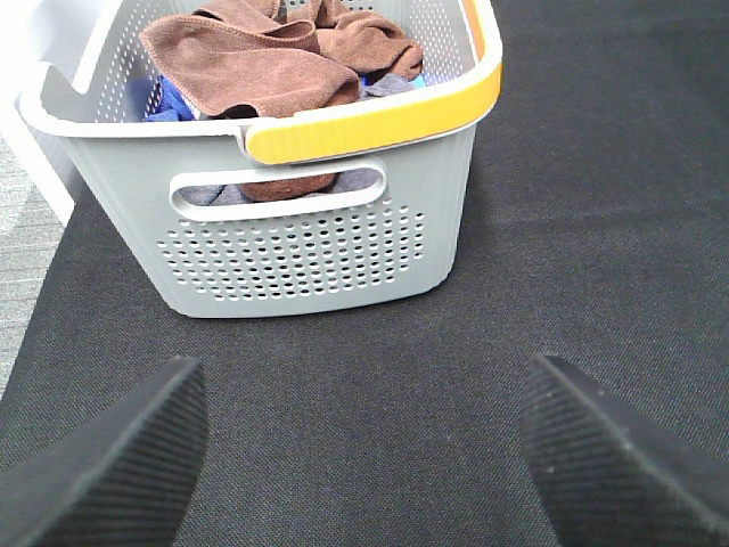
Getting the TCP in line with the yellow rim strip at (376, 119) takes 1.0 cm right and 3.3 cm up.
The approach depth from the fingertips to the reddish-brown towel at (256, 63) is about 36.8 cm.
You point straight at the reddish-brown towel at (256, 63) after moving 7.8 cm left and 5.1 cm up.
For the fingers to line up with the grey perforated basket at (320, 245), the hand should shift 2.3 cm left.
